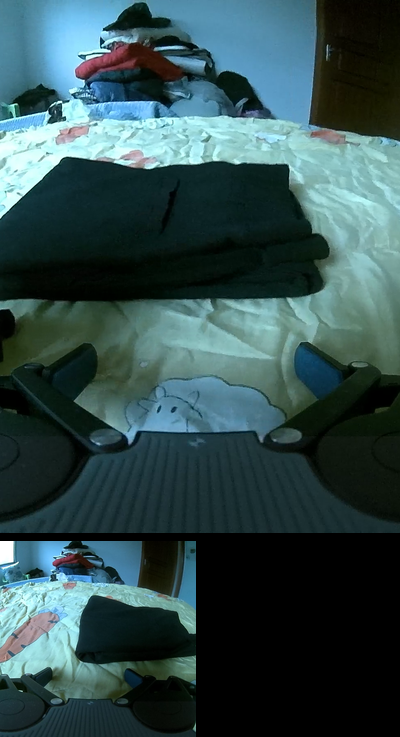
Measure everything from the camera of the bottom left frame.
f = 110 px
The pillow at <12, 571> and the brown door at <160, 566> sit about 3.006 m from each other.
The depth of the spot at pixel <35, 654> is 0.170 m.
From the look of it, the spot at pixel <57, 558> is 1.682 m from the camera.
